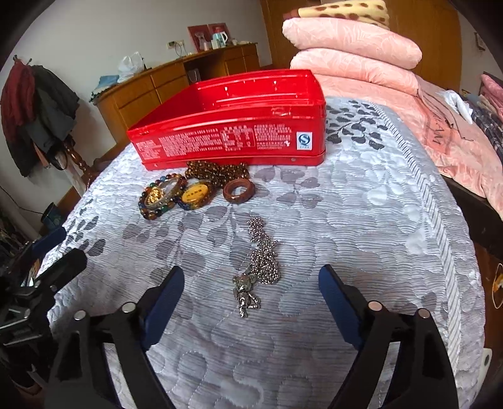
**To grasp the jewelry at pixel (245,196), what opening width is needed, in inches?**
approx. 1.2 inches

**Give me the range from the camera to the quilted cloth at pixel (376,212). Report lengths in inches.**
approx. 5.6 inches

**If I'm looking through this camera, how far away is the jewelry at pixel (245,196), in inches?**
approx. 6.8 inches

